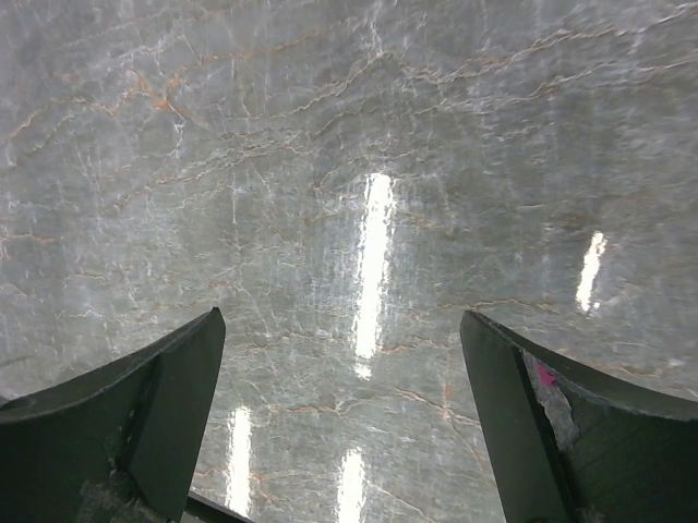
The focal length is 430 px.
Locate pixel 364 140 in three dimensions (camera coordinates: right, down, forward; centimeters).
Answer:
(1.0, -6.7, 23.2)

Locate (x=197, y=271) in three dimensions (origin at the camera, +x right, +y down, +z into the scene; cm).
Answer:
(-10.4, 0.7, 29.8)

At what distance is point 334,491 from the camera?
11.16 inches

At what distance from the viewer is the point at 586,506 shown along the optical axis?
7.4 cm

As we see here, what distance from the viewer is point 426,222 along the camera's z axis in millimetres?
226

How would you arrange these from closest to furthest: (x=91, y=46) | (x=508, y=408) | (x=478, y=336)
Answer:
(x=508, y=408) < (x=478, y=336) < (x=91, y=46)

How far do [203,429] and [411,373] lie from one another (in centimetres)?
14.3

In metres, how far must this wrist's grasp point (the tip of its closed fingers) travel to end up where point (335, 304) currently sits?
0.109

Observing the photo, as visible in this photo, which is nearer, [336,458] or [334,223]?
[334,223]

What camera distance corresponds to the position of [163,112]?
0.286m

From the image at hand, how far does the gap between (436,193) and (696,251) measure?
115 millimetres

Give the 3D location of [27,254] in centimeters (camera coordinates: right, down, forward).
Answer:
(-28.5, -0.7, 37.6)

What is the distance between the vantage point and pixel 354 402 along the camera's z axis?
264 millimetres

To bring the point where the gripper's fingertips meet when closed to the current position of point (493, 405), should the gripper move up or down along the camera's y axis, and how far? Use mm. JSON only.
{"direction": "down", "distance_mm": 20}

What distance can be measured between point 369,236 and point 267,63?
11.8 centimetres

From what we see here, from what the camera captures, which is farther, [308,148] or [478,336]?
[308,148]

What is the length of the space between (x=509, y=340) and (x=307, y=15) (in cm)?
20.8

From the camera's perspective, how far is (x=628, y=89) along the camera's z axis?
0.181 m

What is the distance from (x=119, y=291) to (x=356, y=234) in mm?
210

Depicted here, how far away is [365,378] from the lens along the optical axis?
0.258 m

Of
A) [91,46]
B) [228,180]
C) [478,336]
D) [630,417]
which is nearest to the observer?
[630,417]

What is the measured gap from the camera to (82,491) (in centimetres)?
7.0

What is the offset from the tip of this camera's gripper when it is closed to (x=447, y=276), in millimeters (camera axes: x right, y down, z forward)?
(55, -13, 78)

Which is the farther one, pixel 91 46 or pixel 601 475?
pixel 91 46

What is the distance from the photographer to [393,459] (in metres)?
0.260

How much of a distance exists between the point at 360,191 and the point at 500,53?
96 mm

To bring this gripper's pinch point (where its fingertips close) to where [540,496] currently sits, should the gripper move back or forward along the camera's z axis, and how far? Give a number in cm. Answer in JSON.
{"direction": "back", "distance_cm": 5.8}
